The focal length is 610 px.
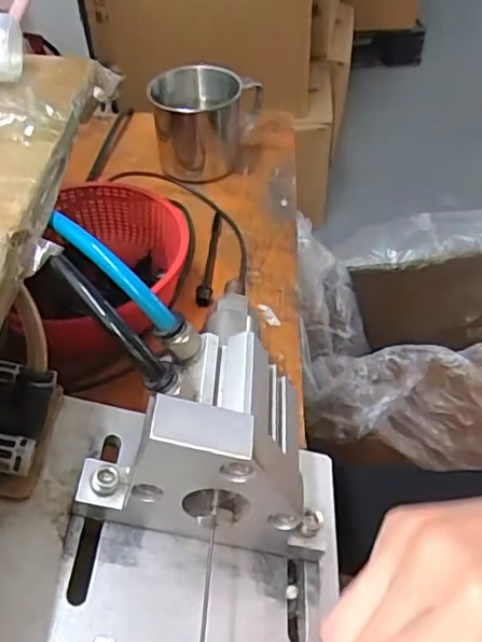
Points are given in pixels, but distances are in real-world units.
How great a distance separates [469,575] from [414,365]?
21.37 inches

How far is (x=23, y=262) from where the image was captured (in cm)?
23.2

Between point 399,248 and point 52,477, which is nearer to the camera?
point 52,477

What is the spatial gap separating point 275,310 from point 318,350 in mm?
337

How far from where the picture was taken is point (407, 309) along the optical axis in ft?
3.356

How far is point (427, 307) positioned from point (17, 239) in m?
0.876

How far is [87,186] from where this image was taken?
16.83 inches

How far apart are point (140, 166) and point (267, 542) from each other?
38.5 cm

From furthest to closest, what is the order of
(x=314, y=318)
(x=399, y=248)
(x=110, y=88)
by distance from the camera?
(x=399, y=248)
(x=314, y=318)
(x=110, y=88)

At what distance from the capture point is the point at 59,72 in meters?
0.323

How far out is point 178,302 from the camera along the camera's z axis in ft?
1.320

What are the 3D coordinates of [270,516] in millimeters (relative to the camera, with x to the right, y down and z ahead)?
(11, 78, 244)

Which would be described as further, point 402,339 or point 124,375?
point 402,339

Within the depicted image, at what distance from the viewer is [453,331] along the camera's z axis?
1091 mm

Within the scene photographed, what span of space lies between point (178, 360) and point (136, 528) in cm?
7.3

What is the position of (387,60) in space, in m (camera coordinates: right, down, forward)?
(0.523, -0.929, 2.198)

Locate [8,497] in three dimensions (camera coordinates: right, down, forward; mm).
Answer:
(-94, 71, 245)

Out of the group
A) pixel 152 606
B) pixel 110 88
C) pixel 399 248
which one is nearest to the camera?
pixel 152 606

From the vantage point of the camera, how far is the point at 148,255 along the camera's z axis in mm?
439

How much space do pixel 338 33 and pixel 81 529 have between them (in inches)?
69.68

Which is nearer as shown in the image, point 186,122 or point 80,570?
point 80,570

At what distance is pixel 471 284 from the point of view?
0.948m

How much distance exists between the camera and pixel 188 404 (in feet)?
0.734
